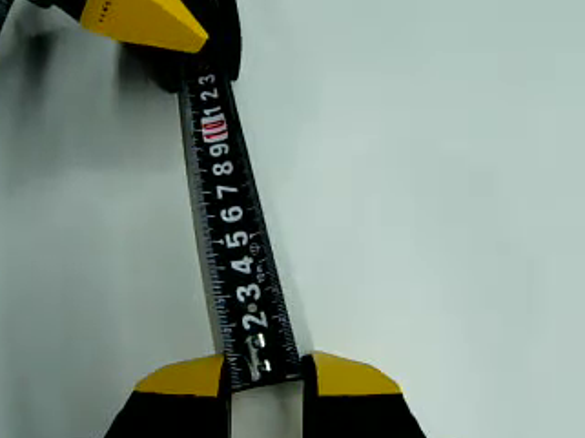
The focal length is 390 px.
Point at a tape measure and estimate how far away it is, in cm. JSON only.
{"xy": [241, 280], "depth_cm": 11.6}
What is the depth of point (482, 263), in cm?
13.2
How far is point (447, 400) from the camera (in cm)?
11.0
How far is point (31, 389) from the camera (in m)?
0.117
